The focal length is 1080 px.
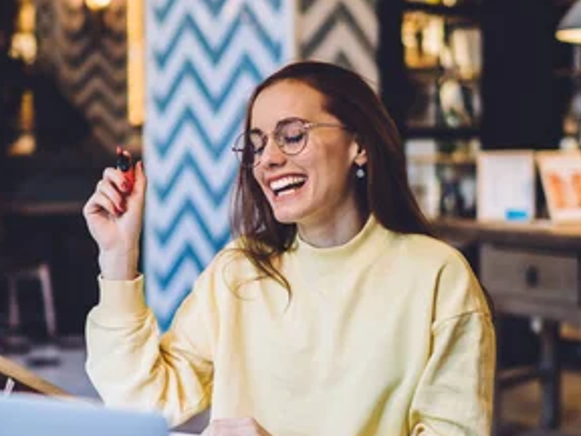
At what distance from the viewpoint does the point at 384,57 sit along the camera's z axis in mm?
5220

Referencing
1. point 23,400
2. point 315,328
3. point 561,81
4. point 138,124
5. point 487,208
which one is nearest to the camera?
point 23,400

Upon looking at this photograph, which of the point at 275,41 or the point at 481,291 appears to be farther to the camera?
the point at 275,41

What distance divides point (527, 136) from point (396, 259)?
14.7 ft

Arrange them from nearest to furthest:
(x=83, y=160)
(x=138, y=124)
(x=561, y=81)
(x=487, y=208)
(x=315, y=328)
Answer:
(x=315, y=328) < (x=487, y=208) < (x=561, y=81) < (x=83, y=160) < (x=138, y=124)

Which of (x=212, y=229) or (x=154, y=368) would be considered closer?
(x=154, y=368)

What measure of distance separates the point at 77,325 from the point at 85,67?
177 inches

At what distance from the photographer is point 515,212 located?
15.3 ft

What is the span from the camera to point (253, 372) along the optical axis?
1793 mm

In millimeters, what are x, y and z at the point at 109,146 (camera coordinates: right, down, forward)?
(-1871, -743, 11055)

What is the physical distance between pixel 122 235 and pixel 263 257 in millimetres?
290

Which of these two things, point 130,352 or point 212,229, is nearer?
point 130,352

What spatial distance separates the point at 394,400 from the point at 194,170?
3.73m

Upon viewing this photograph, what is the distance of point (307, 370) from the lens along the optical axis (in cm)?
175

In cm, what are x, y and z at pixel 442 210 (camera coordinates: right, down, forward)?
(78, -4, 560)

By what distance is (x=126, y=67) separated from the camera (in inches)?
442

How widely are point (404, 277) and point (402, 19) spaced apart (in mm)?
3704

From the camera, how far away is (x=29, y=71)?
389 inches

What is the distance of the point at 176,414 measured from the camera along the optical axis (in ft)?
6.13

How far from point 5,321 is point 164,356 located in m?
5.72

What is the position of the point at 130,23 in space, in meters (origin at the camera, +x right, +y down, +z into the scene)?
(-1.96, -2.38, 13.06)

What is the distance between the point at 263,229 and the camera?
1.93 m

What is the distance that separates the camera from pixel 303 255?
1820mm
